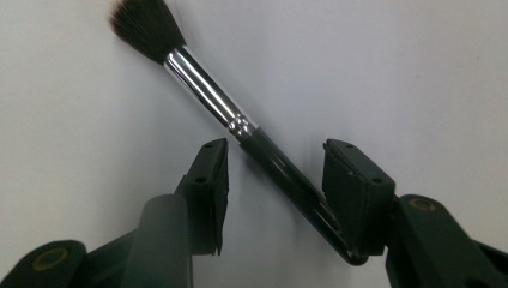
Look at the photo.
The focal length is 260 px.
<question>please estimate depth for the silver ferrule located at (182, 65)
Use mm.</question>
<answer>108 millimeters</answer>
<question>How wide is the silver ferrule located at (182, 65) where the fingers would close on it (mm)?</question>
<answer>10 millimeters</answer>
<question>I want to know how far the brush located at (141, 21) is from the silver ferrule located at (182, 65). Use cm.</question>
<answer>2.2 centimeters</answer>
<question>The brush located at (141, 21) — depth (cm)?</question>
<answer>10.2 centimeters</answer>
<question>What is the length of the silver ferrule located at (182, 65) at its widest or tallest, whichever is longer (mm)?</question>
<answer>47 millimeters</answer>
